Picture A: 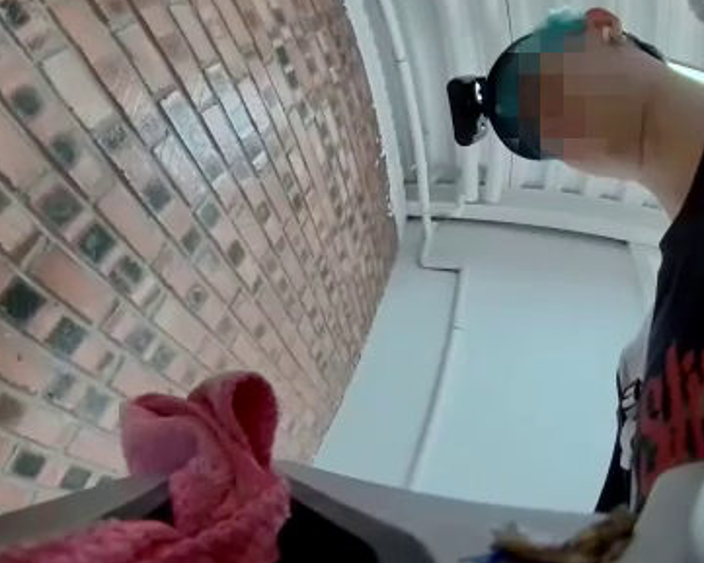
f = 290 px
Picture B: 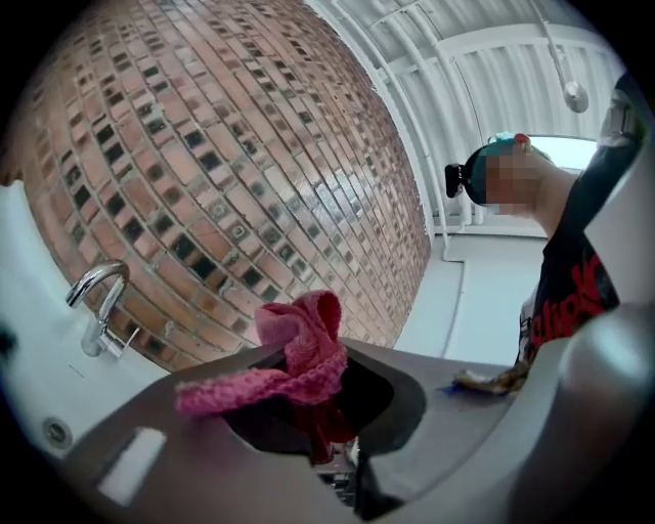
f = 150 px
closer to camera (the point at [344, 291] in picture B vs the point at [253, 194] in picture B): The point at [253, 194] in picture B
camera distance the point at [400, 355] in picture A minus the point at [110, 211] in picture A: 105.7 centimeters
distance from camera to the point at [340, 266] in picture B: 62.4 centimeters
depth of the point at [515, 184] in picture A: 178.9 centimeters
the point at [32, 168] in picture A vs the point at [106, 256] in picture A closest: The point at [32, 168] in picture A
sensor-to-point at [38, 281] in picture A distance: 22.2 centimeters
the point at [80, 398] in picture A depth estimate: 27.4 centimeters
